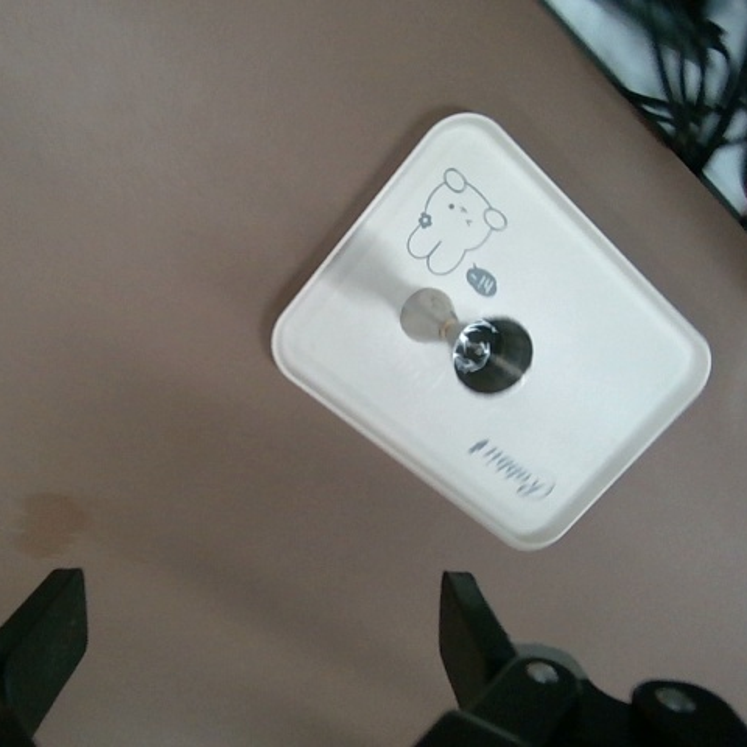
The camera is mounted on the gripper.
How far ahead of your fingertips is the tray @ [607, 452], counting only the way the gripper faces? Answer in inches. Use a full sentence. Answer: For the fingertips to be even with the tray @ [607, 452], the arm must advance 13.2 in.
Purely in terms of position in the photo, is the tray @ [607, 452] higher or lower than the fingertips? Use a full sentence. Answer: The tray @ [607, 452] is higher in the photo.
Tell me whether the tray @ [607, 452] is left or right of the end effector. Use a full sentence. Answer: To line up with the tray @ [607, 452], the gripper must shift right.
